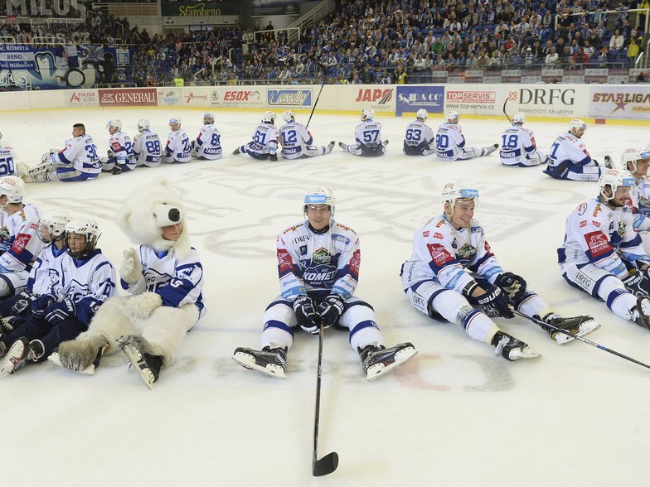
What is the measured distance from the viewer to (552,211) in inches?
371

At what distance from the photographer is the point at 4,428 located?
371 centimetres

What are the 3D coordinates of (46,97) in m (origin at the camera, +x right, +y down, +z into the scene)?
(-13.88, -7.31, 29.94)

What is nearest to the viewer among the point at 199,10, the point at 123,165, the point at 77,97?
the point at 123,165

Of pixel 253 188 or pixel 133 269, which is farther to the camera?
pixel 253 188

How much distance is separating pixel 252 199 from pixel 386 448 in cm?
748

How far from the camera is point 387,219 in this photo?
30.0 feet

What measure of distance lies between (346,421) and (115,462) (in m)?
1.39

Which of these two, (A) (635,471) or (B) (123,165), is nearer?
(A) (635,471)

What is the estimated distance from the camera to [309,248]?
5.02 meters

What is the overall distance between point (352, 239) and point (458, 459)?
79.9 inches

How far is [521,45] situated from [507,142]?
1168 centimetres

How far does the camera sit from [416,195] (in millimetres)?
10669

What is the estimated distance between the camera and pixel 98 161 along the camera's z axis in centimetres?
1267

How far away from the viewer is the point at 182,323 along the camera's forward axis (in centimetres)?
464

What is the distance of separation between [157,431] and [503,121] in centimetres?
1961

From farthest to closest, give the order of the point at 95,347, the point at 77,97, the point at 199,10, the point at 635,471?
the point at 199,10, the point at 77,97, the point at 95,347, the point at 635,471

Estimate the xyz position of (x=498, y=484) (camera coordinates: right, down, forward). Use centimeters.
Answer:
(90, 125, 328)

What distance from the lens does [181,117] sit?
86.3ft

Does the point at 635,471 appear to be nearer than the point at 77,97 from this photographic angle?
Yes

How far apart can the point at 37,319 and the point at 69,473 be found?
1639 millimetres

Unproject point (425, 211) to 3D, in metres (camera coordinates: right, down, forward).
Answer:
(1.52, -0.49, 9.54)

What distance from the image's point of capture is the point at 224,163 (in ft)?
47.7
